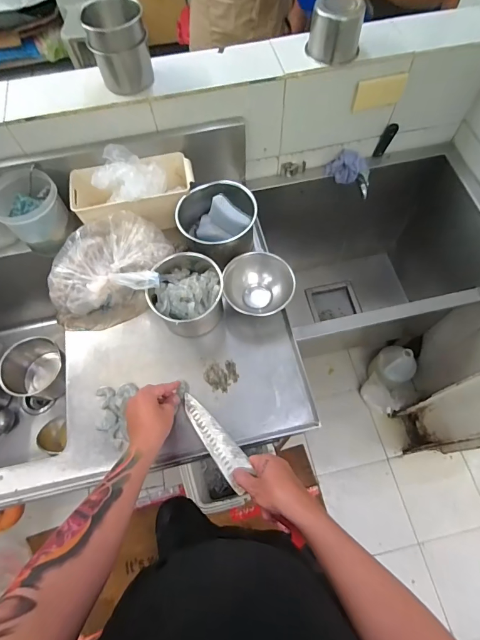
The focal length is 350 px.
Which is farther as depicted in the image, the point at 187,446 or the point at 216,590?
the point at 187,446

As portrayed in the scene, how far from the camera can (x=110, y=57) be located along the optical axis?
69.8 centimetres

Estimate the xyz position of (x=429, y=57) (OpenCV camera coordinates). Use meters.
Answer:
(0.417, -0.578, 0.776)

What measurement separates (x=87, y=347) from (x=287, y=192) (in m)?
0.697

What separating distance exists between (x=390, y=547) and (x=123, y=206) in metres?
1.464

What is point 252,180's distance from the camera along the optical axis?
0.996m

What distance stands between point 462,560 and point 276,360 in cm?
121.2

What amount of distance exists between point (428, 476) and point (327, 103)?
1.393m

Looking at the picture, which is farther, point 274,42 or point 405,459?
point 405,459

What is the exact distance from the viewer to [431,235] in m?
1.151

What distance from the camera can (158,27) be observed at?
2166 millimetres

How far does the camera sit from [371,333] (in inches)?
59.18

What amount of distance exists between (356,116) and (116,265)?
67.7 cm

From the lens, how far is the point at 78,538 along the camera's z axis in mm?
430

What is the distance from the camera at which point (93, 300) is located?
770 mm

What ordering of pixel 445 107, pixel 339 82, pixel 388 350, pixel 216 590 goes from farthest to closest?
1. pixel 388 350
2. pixel 445 107
3. pixel 339 82
4. pixel 216 590

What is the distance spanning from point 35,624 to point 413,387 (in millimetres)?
1445

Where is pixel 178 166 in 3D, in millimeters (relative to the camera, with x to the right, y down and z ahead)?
(-152, -378, 867)

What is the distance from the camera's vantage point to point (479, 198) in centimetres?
94.2

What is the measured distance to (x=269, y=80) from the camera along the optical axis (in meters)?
0.759

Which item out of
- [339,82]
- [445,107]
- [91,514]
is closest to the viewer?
[91,514]

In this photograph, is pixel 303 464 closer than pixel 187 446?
No

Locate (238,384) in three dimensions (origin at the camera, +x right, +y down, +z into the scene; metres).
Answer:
(-0.003, 0.136, 0.742)
